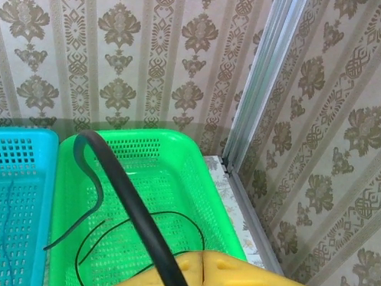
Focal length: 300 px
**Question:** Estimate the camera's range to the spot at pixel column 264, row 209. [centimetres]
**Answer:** 65.3

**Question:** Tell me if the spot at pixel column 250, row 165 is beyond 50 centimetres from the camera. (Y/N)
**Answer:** Y

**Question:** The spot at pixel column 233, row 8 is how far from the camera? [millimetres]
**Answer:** 530

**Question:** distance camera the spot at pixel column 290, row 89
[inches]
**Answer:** 22.0

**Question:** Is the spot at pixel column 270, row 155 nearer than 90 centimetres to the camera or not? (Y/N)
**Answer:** Y

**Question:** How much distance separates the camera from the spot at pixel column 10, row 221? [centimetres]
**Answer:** 51.6

